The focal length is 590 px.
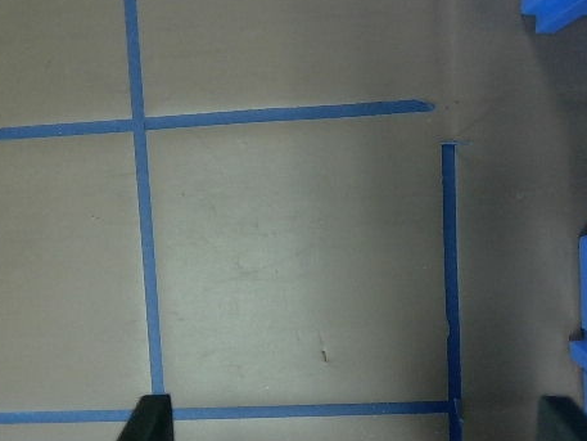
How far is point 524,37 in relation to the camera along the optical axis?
0.441m

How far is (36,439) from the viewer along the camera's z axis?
50.3 centimetres

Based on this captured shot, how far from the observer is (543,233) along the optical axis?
455mm

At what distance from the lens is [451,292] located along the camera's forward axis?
0.465 meters

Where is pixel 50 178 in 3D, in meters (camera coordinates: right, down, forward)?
(-0.195, -0.034, 0.478)

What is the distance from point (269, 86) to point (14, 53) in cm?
20.4

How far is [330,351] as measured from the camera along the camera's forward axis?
477 mm

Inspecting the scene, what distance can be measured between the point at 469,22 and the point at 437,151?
0.098m

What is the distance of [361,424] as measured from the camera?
1.579ft

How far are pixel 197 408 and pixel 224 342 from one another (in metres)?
0.060

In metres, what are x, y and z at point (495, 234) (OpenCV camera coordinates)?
(0.155, 0.011, 0.458)

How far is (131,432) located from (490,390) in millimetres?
406

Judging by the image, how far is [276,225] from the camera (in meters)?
0.469

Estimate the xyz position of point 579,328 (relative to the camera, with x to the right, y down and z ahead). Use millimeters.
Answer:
(222, 84, 461)

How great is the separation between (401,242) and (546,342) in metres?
0.137

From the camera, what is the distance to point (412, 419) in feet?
1.568

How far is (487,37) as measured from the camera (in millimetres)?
443

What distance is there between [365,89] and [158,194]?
18.2 centimetres
